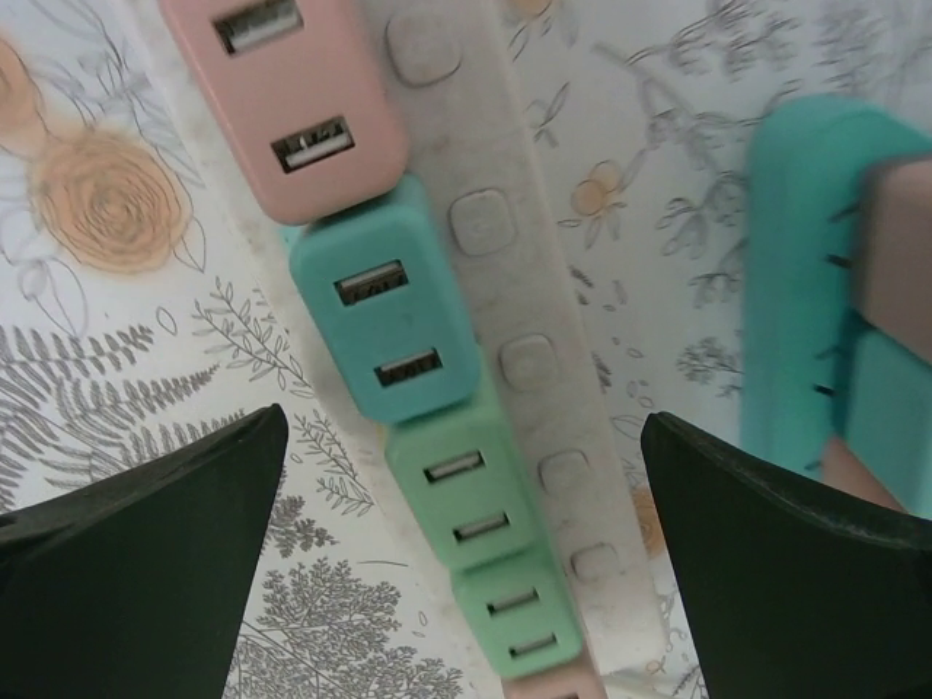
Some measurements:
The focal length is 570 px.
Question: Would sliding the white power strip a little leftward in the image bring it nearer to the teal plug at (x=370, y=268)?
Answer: Yes

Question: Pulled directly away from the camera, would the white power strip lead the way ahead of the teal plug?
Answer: Yes

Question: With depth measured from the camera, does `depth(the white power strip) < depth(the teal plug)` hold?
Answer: No

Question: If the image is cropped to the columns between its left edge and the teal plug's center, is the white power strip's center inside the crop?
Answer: No

